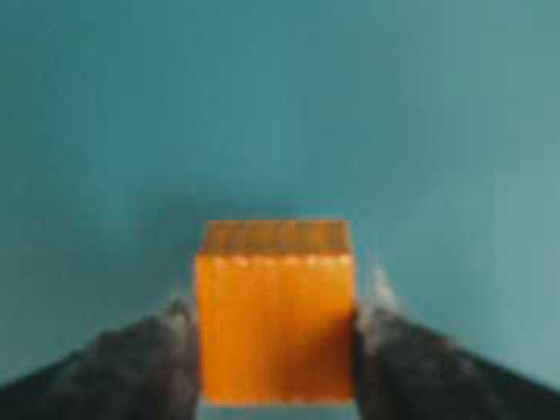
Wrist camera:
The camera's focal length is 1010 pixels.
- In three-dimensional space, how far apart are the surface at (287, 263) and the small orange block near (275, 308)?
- 0.7 cm
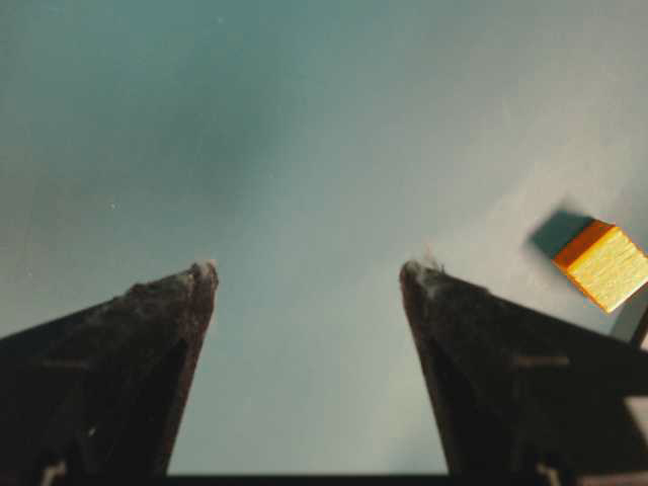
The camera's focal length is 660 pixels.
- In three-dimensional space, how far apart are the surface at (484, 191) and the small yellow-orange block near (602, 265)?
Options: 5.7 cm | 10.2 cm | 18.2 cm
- 5.7 cm
